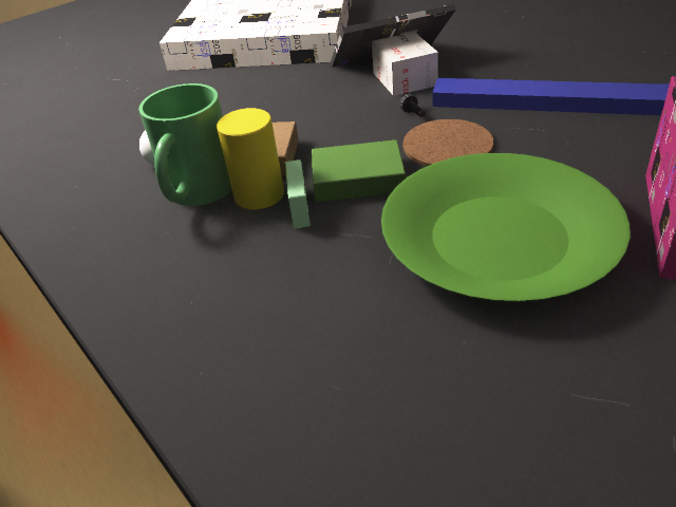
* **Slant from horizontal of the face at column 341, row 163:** 0 degrees
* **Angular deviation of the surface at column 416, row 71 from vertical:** 0 degrees
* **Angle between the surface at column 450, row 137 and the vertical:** 90 degrees
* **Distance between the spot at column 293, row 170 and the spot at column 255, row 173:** 3.3 cm
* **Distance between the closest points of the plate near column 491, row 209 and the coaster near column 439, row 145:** 2.4 cm
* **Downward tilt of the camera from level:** 40 degrees
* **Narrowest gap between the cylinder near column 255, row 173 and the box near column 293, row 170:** 0.5 cm
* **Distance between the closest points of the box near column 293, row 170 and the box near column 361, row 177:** 0.7 cm
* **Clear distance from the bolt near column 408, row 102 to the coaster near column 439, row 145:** 0.9 cm
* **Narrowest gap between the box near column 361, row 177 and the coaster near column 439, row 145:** 1.0 cm
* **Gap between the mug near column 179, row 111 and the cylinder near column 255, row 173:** 0.6 cm
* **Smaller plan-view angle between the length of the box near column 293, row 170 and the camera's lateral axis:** 83 degrees
